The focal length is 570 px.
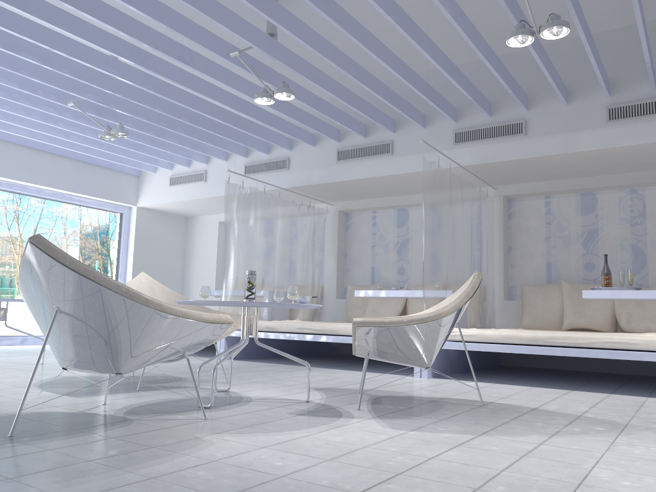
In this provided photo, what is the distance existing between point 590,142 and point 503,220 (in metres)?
1.55

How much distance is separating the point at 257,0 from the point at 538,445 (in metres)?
3.10

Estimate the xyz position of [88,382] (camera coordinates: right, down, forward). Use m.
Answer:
(-1.56, 0.89, 3.71)

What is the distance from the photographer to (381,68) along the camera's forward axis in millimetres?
5974

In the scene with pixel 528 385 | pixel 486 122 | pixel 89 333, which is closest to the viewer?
pixel 89 333

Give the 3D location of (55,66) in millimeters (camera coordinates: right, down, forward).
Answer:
(-2285, -1501, 4763)

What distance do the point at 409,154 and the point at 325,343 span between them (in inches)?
107

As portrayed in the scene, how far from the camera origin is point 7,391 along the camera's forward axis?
3.21 metres

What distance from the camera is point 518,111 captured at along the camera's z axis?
5423mm

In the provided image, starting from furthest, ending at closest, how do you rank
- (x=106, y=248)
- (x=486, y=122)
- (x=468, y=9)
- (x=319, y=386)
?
(x=106, y=248), (x=486, y=122), (x=468, y=9), (x=319, y=386)

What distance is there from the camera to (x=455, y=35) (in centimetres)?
524

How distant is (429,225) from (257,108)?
228cm

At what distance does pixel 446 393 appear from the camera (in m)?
3.70

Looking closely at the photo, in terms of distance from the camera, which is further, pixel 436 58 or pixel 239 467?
pixel 436 58

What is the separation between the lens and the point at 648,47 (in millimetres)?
4195

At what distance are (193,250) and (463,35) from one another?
615cm

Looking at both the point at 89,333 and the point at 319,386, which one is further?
the point at 319,386

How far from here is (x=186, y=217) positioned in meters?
9.21

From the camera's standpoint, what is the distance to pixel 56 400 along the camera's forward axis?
295cm

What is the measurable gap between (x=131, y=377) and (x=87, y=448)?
7.14 ft

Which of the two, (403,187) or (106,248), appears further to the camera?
(106,248)

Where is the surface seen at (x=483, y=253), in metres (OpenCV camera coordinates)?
(1.65, 0.08, 6.02)

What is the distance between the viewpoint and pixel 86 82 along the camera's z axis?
502 centimetres
